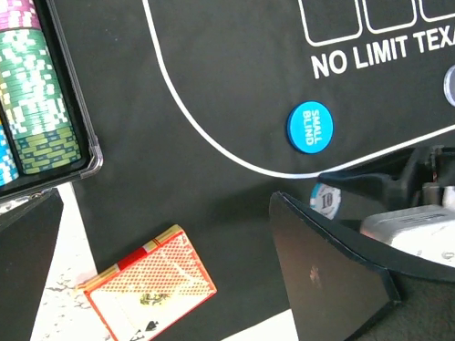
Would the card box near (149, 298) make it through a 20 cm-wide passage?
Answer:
Yes.
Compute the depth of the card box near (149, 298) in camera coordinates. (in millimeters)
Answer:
About 286 mm.
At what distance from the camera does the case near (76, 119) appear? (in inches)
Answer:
About 10.0 in.
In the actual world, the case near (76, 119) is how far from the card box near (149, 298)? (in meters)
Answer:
About 0.152 m.
